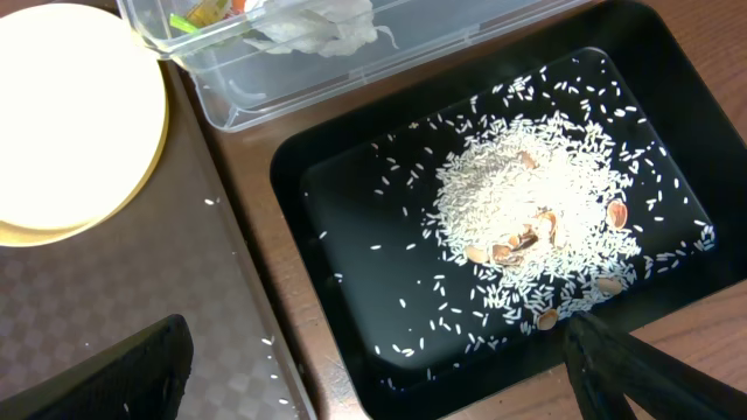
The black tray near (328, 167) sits 19.3cm from the gripper's fingertips.
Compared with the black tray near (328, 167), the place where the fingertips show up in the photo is lower.
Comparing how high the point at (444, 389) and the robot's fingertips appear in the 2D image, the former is lower.
